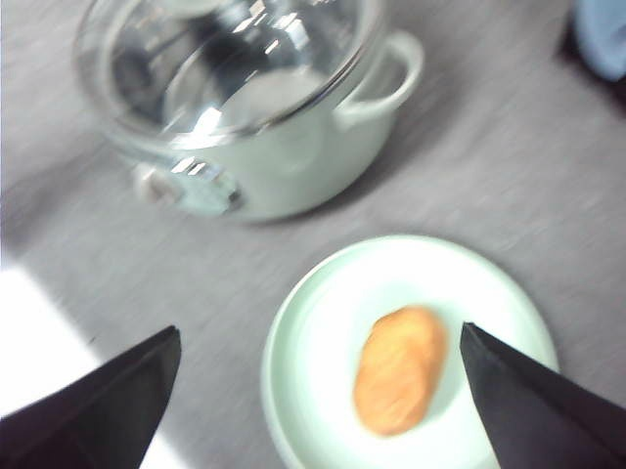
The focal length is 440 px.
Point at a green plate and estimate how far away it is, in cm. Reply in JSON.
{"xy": [325, 319], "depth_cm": 35.4}
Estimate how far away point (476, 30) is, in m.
0.45
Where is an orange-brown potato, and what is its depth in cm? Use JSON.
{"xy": [403, 357], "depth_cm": 28.4}
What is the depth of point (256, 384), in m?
0.35
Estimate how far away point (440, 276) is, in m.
0.35
